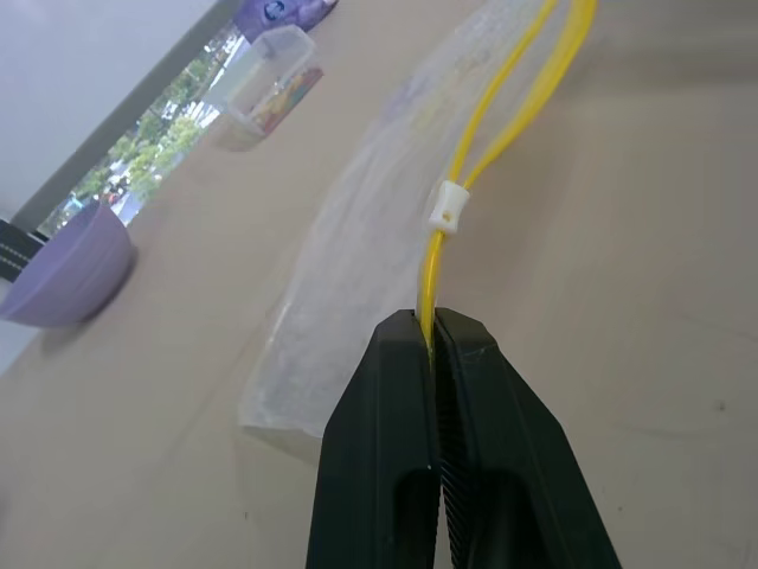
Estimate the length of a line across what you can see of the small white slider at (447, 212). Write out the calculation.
Actual size ≈ 1.3 cm
Edge pixels: (441, 230), (457, 185)
Size in pixels = √((457 - 441)² + (230 - 185)²) = 48 px
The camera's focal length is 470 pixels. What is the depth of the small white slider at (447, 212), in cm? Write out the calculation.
Depth = focal length · actual size / size in pixels = 470 · 1.3 / 48 = 12.7 cm
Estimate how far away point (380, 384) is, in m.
0.069
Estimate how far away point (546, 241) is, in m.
0.141
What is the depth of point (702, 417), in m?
0.093
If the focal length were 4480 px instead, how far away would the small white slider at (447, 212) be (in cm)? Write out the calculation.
Depth = focal length · actual size / size in pixels = 4480 · 1.3 / 48 = 121.3 cm
